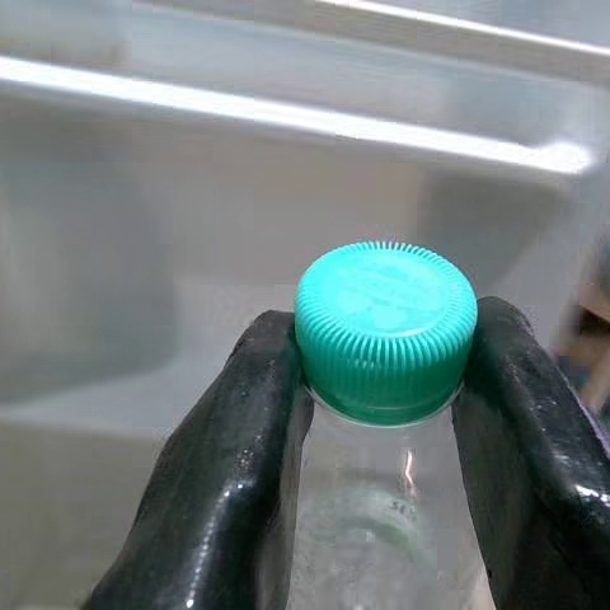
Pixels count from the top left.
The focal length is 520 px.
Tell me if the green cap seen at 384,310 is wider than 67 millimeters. nope
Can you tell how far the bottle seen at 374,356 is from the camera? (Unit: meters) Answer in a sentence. The z-distance from the camera to the bottle seen at 374,356 is 0.076 meters.
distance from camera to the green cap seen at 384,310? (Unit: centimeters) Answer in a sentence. In this image, the depth of the green cap seen at 384,310 is roughly 8.1 centimeters.
